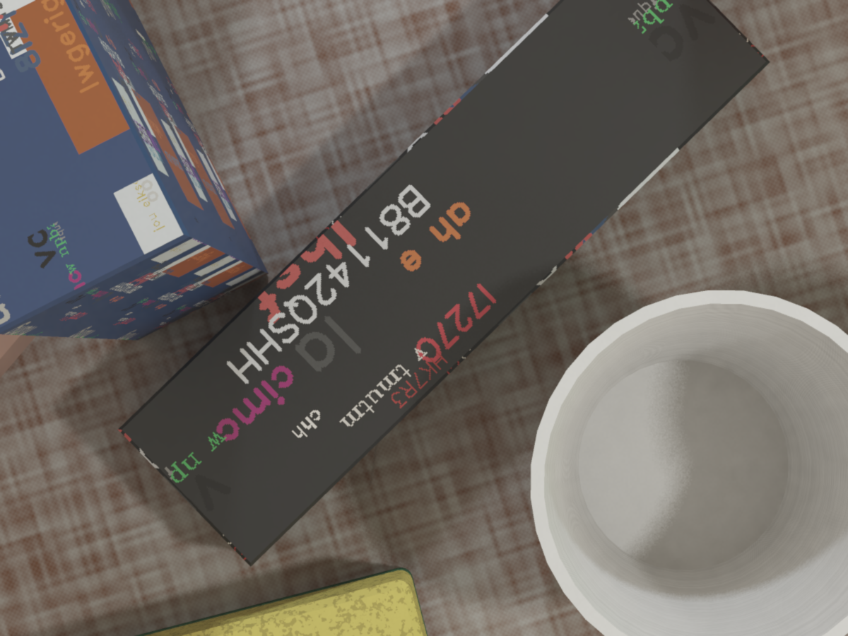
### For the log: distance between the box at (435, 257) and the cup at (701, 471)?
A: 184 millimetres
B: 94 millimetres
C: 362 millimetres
B

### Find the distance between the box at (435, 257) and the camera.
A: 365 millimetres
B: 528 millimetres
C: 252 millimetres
B

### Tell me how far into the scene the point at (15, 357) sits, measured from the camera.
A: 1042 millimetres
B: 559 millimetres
B

